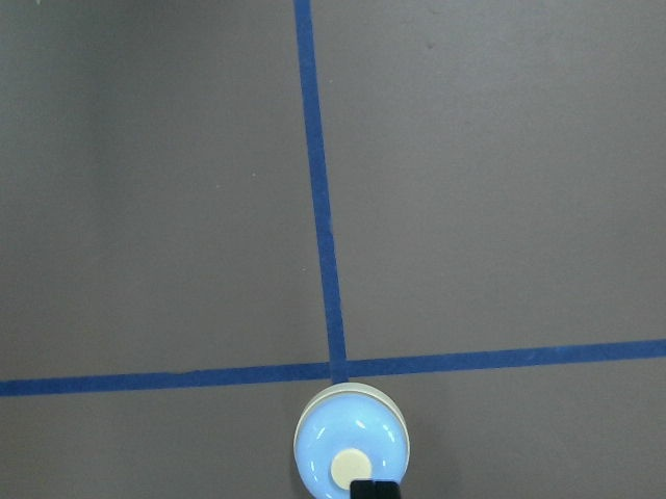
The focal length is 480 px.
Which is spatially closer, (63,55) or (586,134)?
(586,134)

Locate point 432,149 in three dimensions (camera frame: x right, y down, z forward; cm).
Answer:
(5.8, -5.8, 28.1)

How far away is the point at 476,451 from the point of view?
0.892 ft

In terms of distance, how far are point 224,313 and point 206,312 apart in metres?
0.011

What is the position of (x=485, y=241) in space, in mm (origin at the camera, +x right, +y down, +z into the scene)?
(87, -3, 276)

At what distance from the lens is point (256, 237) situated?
0.287 meters

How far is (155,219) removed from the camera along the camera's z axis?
0.959 ft

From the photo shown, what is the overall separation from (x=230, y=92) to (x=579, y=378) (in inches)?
10.36

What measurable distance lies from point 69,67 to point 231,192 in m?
0.133

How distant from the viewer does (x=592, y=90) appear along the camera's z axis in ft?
0.903

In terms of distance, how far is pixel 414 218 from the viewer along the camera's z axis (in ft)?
0.918

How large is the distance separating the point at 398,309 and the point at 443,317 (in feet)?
0.087

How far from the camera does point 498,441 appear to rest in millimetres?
271

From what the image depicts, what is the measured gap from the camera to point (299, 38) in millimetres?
289

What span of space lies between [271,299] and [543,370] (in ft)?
0.528

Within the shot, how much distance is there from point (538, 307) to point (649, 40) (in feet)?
0.547

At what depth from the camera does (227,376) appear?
28.5 cm

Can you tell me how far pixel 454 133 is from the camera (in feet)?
0.918

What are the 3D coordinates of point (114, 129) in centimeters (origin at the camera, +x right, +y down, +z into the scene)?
(-13.5, -7.3, 29.7)
